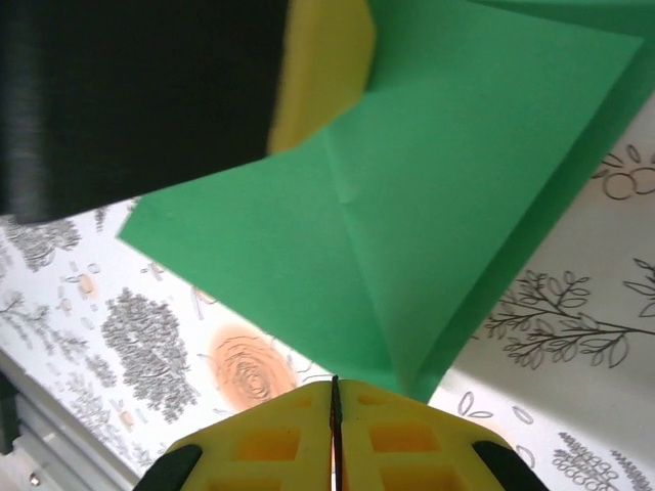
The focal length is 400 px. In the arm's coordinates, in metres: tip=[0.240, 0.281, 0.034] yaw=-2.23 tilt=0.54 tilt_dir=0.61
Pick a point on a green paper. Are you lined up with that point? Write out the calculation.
Green paper: at (369, 242)
Spot straight below the gripper: (373, 353)
Gap right in the picture ≈ -0.002 m
Gap up in the picture ≈ 0.032 m
Picture right, in the arm's axes = (cos(yaw), sin(yaw)) = (cos(-2.23), sin(-2.23)) = (-0.612, -0.790)
Picture up, in the arm's axes = (-sin(yaw), cos(yaw)) = (0.790, -0.612)
Move = gap right * picture right + gap up * picture up = -0.002 * (-0.612, -0.790) + 0.032 * (0.790, -0.612) = (0.027, -0.018) m
Target = tip + move = (0.240, 0.281) + (0.027, -0.018) = (0.267, 0.263) m
Length of the move = sqrt(0.027^2 + (-0.018)^2) = 0.032 m
Lined up (within 0.02 m)? 0.032 >= 0.02, so no
